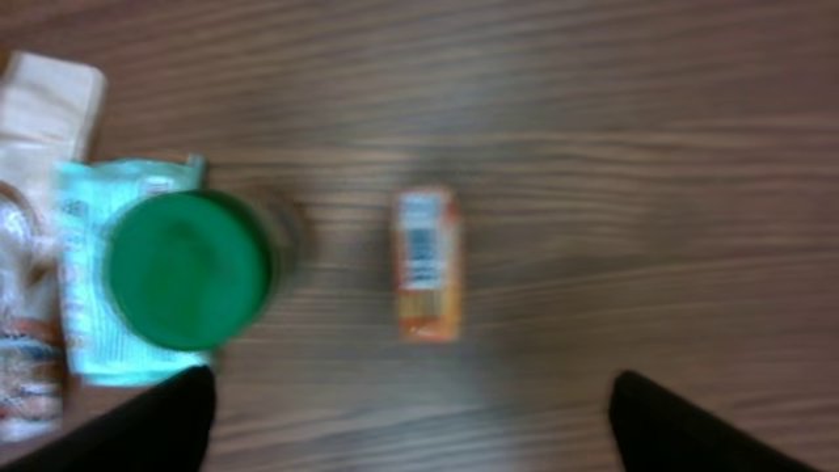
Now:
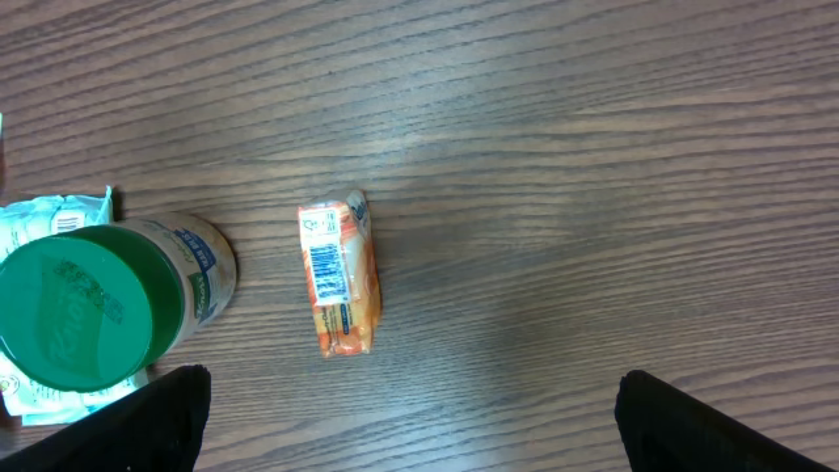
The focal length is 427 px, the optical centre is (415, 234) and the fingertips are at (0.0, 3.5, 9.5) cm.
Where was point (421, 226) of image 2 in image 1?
[501, 223]
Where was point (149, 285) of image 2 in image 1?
[259, 251]
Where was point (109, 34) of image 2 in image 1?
[216, 8]
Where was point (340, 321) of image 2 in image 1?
[428, 307]
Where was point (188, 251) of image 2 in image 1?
[280, 224]
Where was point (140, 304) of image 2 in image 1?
[246, 270]
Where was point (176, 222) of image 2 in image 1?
[265, 196]
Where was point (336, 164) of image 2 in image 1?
[422, 154]
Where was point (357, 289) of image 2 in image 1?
[450, 276]
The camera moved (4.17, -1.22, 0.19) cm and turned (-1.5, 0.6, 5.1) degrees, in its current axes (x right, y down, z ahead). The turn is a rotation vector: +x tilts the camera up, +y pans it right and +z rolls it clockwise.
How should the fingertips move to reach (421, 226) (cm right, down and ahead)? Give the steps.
Match in image 1: (501, 223)
Lens distortion: small
Corrected for the turn = (501, 223) rotated by (1.5, -0.6, -5.1) degrees = (495, 204)
Parallax in x = 495 - 421 = 74 px
Pixels from centre = 495 - 415 = 80 px
Depth = (focal length * move right - pixels from centre * move ahead) / parallax = (427 * 4.17 - 80 * 0.19) / 74 = (1780.59 - 15.2) / 74 = 1765.39 / 74 = 23.9 cm
Right of the camera = (x - centre x) * depth / focal length = (421 - 415) * 23.9 / 427 = 0.3 cm
Down from the camera = (y - centre y) * depth / focal length = (226 - 234) * 23.9 / 427 = -0.4 cm
Offset = (right, down, depth) - fingertips = (0.3, -0.4, 23.9) - (0.0, 3.5, 9.5) = (0.3, -3.9, 14.4) cm
Would the fingertips close on that exact spot? no
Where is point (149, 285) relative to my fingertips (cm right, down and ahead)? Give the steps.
Match in image 1: (259, 251)
Lens distortion: small
Corrected for the turn = (259, 251) rotated by (1.5, -0.6, -5.1) degrees = (256, 254)
Parallax in x = 256 - 149 = 107 px
Pixels from centre = 256 - 415 = -159 px
Depth = (focal length * move right - pixels from centre * move ahead) / parallax = (427 * 4.17 - (-159) * 0.19) / 107 = (1780.59 - (-30.21)) / 107 = 1810.8 / 107 = 16.9 cm
Right of the camera ~ -10.7 cm
Down from the camera ~ 2.0 cm
Offset = (right, down, depth) - fingertips = (-10.7, 2.0, 16.9) - (0.0, 3.5, 9.5) = (-10.7, -1.5, 7.4) cm
Would the fingertips close on that exact spot? no
